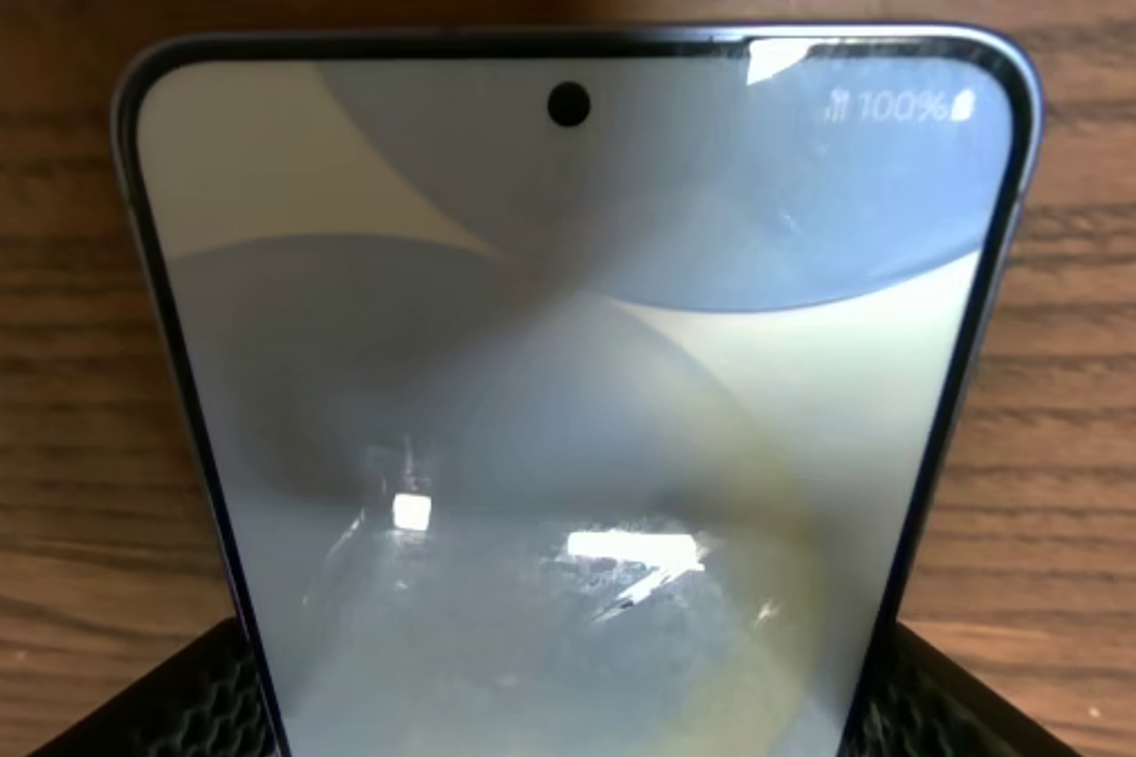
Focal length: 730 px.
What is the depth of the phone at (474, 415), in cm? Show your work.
Real size ~ 7.3 cm
Endpoints: (187, 415), (957, 415)
Apparent size = 957 - 187 = 770 px
Distance = focal length * real size / apparent size = 730 * 7.3 / 770 = 6.9 cm
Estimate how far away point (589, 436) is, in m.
0.070
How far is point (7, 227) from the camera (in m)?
0.070
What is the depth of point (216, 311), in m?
0.065
